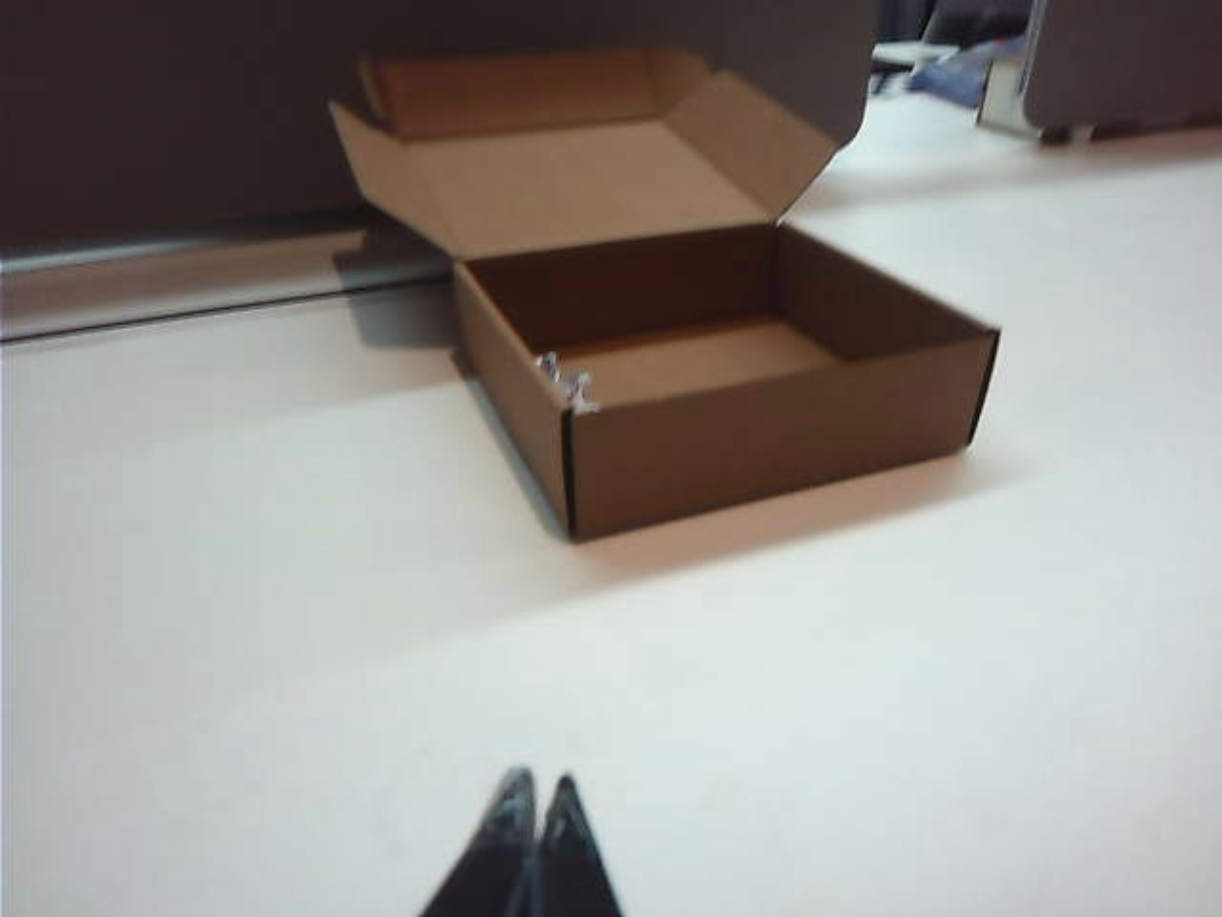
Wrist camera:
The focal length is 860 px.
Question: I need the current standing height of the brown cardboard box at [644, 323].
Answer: It's 11.8 cm tall.

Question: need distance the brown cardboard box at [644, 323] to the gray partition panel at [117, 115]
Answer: approx 39.3 cm

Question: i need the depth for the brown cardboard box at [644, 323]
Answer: The depth is 52.8 cm.

